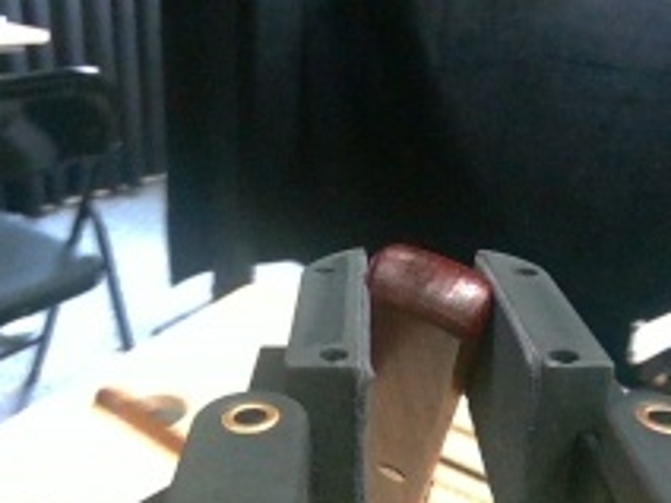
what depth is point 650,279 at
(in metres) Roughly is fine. Looks like 1.3 metres.
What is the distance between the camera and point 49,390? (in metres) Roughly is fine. It's 1.5 metres away.
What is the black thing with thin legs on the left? A folding chair
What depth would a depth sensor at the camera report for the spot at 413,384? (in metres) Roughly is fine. Maybe 0.1 metres.
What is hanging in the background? Dark curtains are hanging in the background.
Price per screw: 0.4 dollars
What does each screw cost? Each screw costs 0.4 dollars.
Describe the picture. A dark gripper holds a wooden object with a glossy dark red end above a pale surface, with a black chair and dark curtains behind.
